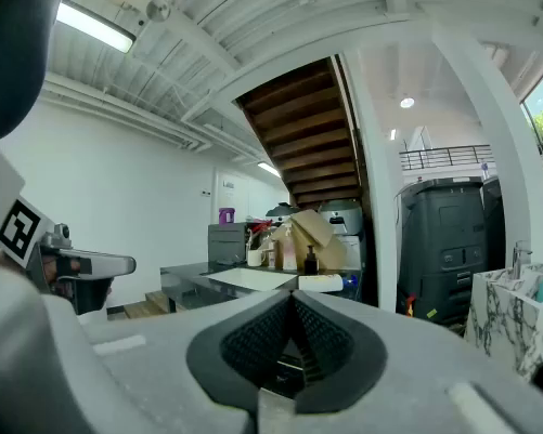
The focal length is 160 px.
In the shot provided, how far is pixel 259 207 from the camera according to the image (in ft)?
13.546

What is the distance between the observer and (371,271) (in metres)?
1.669

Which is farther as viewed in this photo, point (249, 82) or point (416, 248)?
point (249, 82)

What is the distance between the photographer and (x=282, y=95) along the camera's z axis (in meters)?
1.691

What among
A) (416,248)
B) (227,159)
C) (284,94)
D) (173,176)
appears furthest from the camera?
(227,159)

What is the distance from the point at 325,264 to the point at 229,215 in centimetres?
106.5

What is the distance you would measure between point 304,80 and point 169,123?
6.375 feet

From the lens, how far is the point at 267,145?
2.317 m

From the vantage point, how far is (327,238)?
0.945m

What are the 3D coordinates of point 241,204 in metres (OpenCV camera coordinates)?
(-0.683, -0.290, 3.678)

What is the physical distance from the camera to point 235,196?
3.561 metres

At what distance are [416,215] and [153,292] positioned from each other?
3278 mm

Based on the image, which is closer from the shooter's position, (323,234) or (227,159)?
(323,234)

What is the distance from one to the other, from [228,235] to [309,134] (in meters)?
1.688

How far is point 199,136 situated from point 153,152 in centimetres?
79.1

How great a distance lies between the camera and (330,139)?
1921 millimetres

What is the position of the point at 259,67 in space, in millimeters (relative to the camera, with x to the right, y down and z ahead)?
(-164, -1462, 1273)

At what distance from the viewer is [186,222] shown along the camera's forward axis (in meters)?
2.714

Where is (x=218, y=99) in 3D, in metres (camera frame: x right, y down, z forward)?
(-0.673, -1.397, 1.686)

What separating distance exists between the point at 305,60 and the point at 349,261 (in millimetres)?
1910

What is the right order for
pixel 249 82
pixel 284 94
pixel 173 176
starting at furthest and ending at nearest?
pixel 173 176 > pixel 284 94 > pixel 249 82

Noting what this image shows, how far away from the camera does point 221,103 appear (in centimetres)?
177.4
